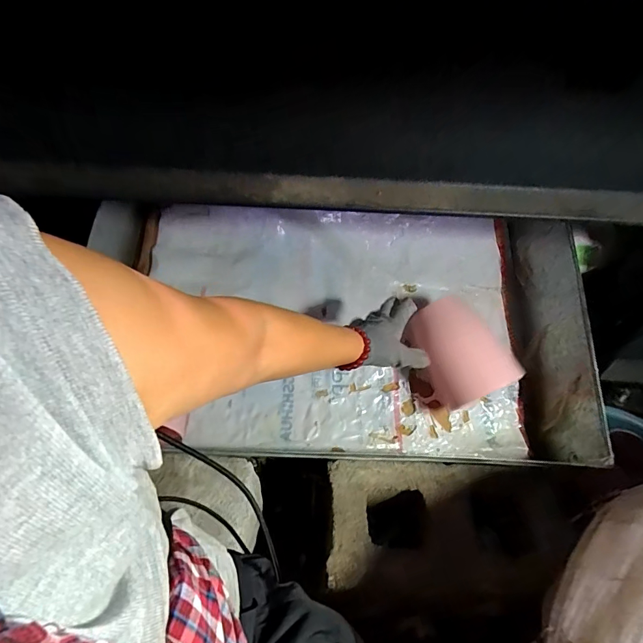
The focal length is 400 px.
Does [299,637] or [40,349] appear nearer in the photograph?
[40,349]

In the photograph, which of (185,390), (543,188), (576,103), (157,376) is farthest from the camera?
(543,188)

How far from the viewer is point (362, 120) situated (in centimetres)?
61.9

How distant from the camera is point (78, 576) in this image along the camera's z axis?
0.156 meters

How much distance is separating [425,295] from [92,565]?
2.585 ft

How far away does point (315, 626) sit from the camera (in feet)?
1.202

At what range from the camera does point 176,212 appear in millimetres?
939

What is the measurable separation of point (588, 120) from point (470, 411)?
0.514 meters

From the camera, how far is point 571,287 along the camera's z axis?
29.00 inches

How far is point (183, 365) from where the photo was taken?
0.761 ft

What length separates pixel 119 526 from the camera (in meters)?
0.167

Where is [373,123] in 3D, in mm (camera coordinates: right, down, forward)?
(82, -314, 638)

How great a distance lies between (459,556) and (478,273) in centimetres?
55.7

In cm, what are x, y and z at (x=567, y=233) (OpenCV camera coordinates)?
(45.5, -16.2, 74.7)

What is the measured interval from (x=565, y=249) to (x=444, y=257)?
23.7 cm

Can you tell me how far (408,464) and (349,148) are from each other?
1.809ft

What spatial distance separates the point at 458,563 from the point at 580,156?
0.612 metres

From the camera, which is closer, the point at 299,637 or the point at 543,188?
the point at 299,637

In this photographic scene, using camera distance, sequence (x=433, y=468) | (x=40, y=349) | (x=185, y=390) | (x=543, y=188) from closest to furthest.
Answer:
(x=40, y=349)
(x=185, y=390)
(x=543, y=188)
(x=433, y=468)

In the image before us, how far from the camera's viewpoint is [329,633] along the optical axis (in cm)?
37.6

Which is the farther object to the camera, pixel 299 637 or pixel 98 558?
pixel 299 637

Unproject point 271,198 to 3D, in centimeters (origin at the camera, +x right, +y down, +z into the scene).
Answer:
(-7.2, -17.7, 57.9)

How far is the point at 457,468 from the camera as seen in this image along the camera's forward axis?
70.4cm
